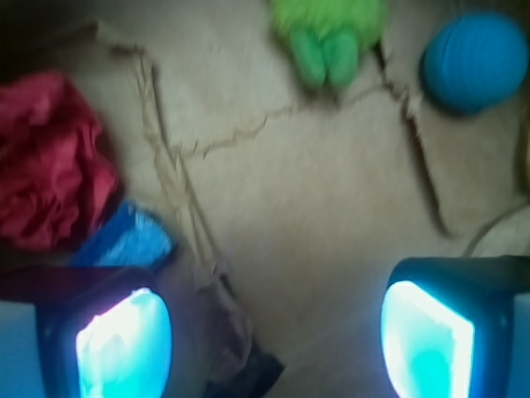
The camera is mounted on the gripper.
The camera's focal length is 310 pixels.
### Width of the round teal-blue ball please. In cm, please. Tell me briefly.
I'd put it at 4.5 centimetres.

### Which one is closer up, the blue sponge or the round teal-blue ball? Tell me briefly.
The blue sponge is closer to the camera.

